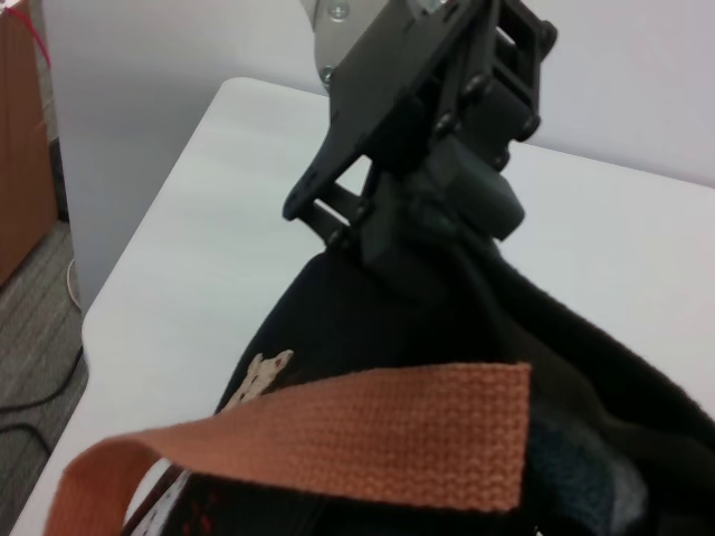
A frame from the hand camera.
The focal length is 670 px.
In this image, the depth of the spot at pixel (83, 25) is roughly seven hundred twenty-four millimetres.
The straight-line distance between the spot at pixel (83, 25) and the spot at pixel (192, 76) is one hundred twenty-two millimetres.
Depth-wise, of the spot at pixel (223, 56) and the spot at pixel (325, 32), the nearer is the spot at pixel (325, 32).
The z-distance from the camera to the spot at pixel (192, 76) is seven hundred forty-three millimetres.
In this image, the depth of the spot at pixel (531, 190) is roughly six hundred eighty-six millimetres.
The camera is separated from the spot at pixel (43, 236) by one thousand four hundred seventy-eight millimetres.
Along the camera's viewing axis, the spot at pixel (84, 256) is nine hundred sixty-six millimetres out.
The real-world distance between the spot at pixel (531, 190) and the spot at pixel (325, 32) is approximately four hundred eighty-three millimetres.
